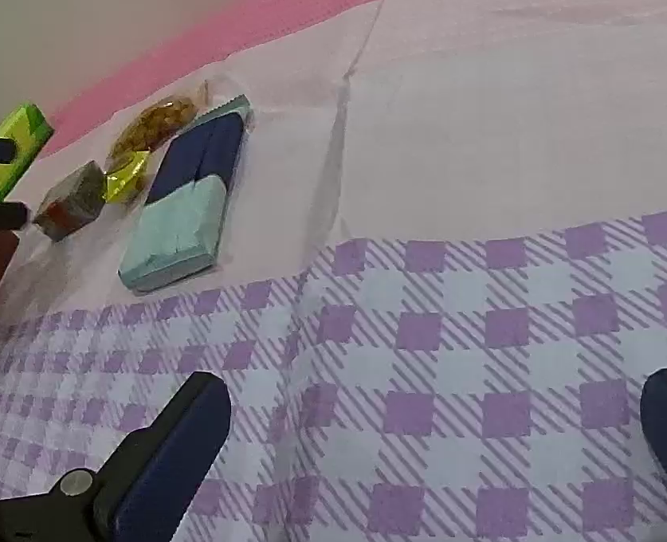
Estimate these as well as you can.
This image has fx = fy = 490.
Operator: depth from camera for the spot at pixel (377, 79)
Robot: 9.4 in
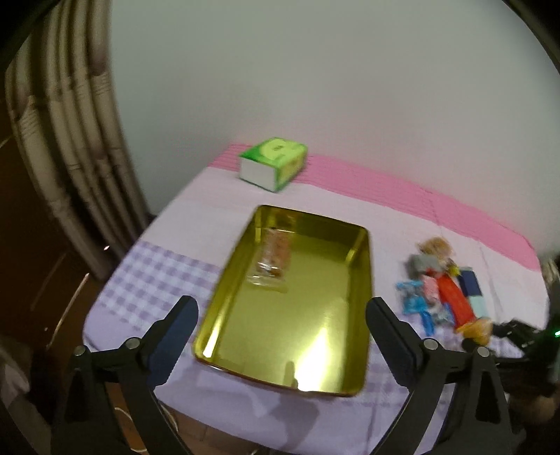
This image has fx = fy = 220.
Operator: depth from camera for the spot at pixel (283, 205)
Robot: 15.8 in
